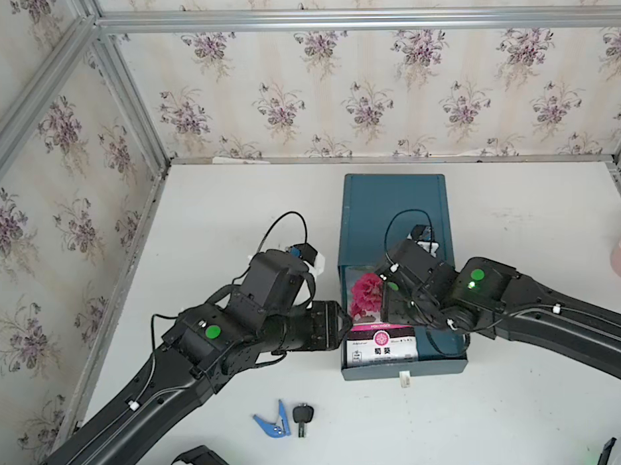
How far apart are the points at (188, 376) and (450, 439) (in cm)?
51.1
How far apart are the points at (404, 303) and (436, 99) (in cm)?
66.4
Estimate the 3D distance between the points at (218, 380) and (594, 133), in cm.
108.5
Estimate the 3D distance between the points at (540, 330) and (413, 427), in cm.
42.5
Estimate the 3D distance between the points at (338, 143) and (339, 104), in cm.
11.7
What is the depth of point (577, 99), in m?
1.158
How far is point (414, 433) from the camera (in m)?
0.817
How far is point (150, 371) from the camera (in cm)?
47.2
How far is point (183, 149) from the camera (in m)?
1.228
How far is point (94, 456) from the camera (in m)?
0.420
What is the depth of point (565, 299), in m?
0.509
